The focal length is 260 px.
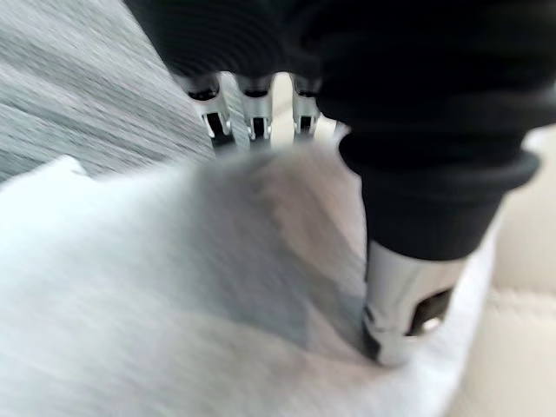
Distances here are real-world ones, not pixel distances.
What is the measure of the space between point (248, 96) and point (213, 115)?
0.02 m

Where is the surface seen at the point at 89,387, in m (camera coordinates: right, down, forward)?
(-0.072, 0.062, 0.096)

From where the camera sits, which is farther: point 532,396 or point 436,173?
point 532,396

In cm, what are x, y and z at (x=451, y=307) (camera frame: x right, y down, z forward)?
(7.0, 3.9, 11.3)

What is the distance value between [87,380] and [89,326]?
1.9 cm

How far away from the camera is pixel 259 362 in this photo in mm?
106

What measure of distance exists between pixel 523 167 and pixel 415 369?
87 mm

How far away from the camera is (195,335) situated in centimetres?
10.8

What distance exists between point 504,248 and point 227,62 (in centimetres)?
13.2

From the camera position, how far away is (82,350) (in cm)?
10.1

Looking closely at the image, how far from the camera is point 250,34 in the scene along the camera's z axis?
0.06 metres

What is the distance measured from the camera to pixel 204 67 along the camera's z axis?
0.08 meters

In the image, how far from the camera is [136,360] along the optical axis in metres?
0.10

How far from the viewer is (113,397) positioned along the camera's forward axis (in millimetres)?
95

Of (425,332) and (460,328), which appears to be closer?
(425,332)

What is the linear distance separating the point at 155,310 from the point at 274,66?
10.3cm

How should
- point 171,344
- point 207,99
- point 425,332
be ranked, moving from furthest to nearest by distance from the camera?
point 207,99
point 171,344
point 425,332

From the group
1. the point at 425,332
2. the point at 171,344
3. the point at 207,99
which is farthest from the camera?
the point at 207,99

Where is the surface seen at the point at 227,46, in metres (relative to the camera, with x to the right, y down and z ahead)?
(-0.015, -0.044, 0.069)

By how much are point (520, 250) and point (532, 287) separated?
0.060ft

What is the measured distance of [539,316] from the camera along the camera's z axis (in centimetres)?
9.6

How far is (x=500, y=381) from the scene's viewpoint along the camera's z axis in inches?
3.72
